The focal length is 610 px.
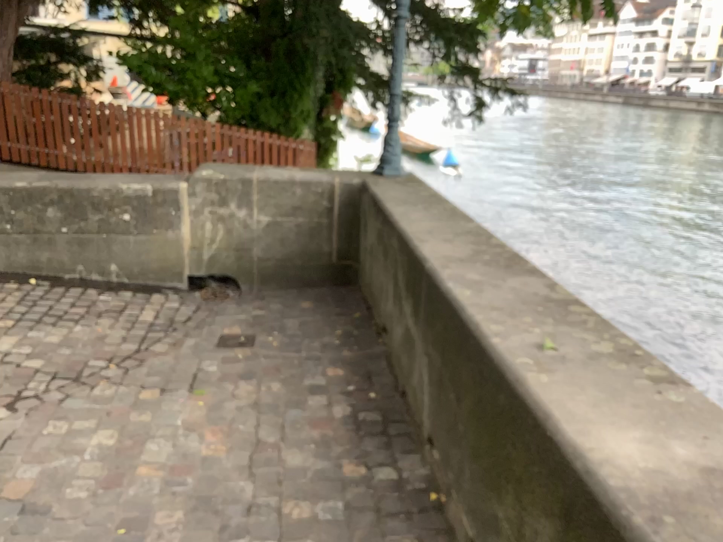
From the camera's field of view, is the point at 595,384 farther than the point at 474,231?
No

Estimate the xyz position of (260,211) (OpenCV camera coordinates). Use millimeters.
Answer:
(-666, -415, 4227)

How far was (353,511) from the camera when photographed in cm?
204

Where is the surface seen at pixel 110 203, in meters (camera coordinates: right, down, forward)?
(-1.64, -0.46, 4.06)

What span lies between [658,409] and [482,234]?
1630 millimetres

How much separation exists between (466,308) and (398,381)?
44.5 inches

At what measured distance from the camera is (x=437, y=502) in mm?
2090

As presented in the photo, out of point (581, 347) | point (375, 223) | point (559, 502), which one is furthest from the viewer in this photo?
point (375, 223)

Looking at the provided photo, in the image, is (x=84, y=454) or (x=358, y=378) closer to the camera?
(x=84, y=454)

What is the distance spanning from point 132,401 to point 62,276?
1841 millimetres

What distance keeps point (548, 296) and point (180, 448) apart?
1489mm

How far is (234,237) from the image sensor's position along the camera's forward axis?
13.9 feet

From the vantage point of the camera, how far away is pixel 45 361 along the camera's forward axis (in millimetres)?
3016

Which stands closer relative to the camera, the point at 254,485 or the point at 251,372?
the point at 254,485

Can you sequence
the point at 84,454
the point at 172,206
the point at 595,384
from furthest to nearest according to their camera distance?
the point at 172,206
the point at 84,454
the point at 595,384

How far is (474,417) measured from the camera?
1.75 m

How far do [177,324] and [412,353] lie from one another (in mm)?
1646

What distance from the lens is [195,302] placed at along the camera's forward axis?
404 centimetres

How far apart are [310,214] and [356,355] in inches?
53.4

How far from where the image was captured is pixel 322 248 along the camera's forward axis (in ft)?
14.3

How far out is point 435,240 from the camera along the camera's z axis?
2.68 meters

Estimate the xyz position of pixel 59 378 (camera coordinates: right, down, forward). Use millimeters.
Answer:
(-1396, 504, 2863)

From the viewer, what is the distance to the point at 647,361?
160 centimetres
